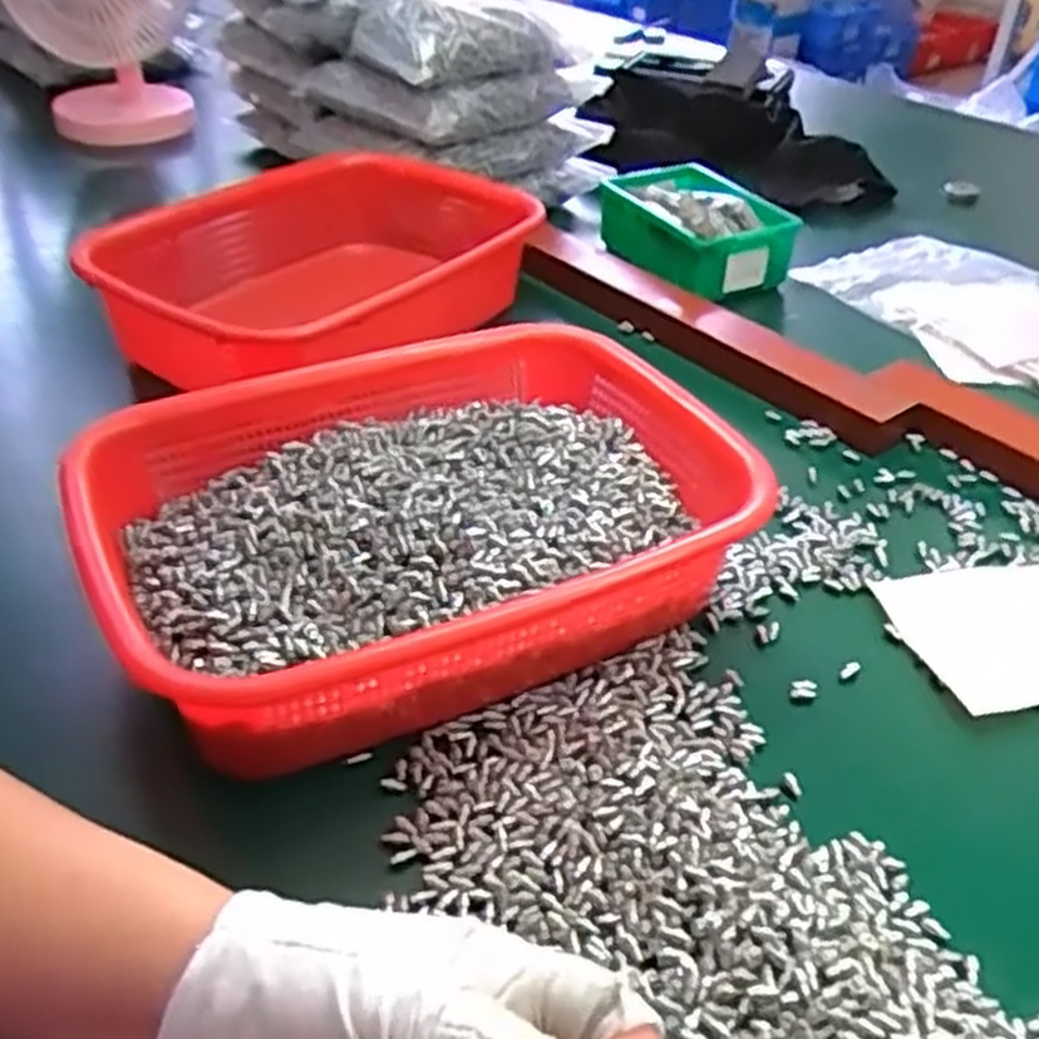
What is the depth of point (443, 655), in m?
0.426
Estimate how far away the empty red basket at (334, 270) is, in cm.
67.5
